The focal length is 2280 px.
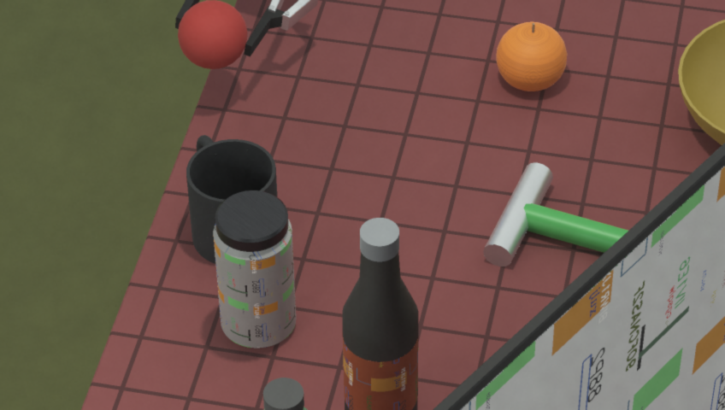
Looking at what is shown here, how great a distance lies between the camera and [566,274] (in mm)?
2004

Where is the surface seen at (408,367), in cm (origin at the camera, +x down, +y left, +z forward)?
(12.9, -3.6, 180.4)

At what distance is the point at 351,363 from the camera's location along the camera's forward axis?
5.912 feet

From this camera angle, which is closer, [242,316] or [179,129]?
[242,316]

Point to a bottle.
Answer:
[380,327]

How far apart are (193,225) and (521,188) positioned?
29.5 centimetres

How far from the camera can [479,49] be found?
221.3 centimetres

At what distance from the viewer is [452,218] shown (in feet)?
6.74

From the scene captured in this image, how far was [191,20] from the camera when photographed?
2.08m

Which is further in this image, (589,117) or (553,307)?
(589,117)

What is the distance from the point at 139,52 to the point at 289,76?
1.05 metres

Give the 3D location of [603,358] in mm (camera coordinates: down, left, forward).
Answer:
(99, -155, 1466)

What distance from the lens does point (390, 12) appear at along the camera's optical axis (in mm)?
2253

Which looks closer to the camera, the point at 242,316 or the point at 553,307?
the point at 553,307

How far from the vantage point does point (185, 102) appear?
313.3 centimetres

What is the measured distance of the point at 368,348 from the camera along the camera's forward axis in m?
1.78

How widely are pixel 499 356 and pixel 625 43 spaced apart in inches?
36.26

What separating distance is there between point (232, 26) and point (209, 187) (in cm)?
15.3
